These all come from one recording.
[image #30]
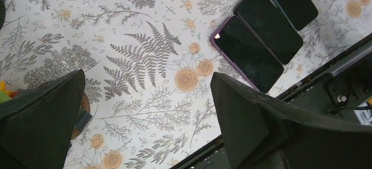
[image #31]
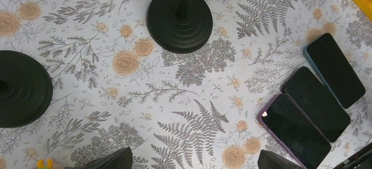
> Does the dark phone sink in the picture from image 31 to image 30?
No
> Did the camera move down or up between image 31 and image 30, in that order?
Down
